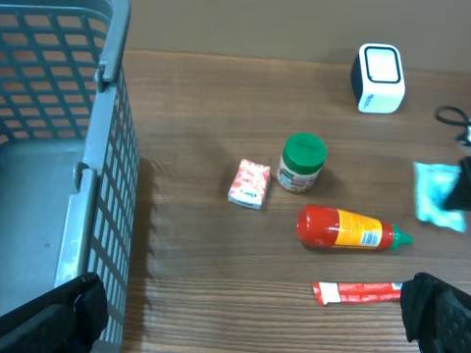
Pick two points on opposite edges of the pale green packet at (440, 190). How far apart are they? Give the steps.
True size ≈ 11.3 cm
Edge pixels: (440, 164), (440, 226)
Size in the image = 226 − 164 = 62 px
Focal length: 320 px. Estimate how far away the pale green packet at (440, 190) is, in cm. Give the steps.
Distance = focal length × true size ÷ size in the image = 320 × 11.3 ÷ 62 = 58.3 cm
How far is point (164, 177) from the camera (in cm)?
53.9
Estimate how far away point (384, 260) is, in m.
0.497
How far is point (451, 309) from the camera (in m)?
0.075
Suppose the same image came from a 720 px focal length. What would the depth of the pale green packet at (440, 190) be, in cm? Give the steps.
Distance = focal length × true size ÷ size in the image = 720 × 11.3 ÷ 62 = 131.2 cm
